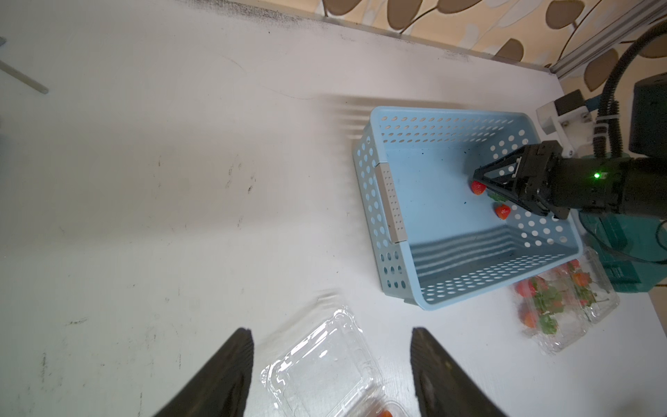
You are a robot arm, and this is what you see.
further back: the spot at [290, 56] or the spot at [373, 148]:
The spot at [290, 56]
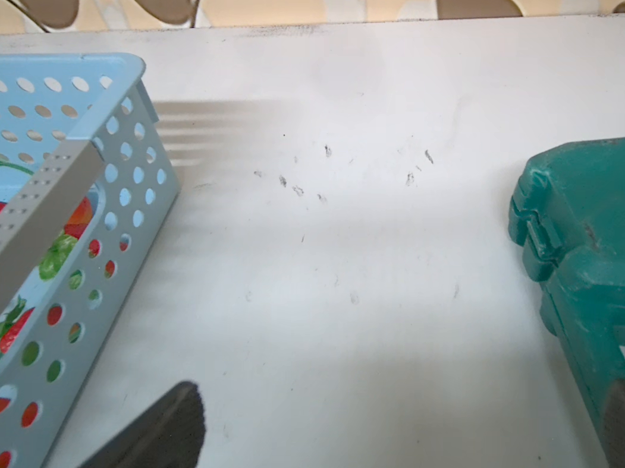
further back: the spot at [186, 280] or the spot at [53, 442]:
The spot at [186, 280]
